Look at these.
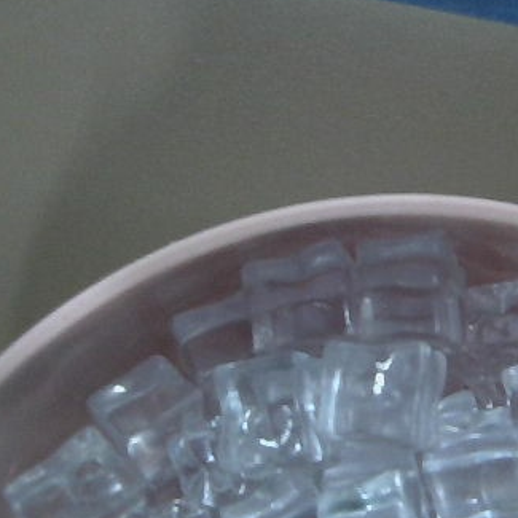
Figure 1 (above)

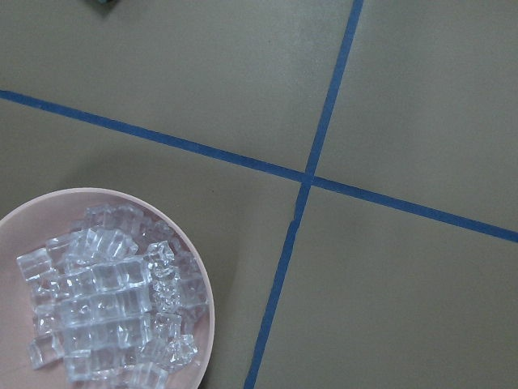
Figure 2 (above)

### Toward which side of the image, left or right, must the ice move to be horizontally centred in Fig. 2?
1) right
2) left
1

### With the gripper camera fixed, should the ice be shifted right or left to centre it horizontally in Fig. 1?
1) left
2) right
1

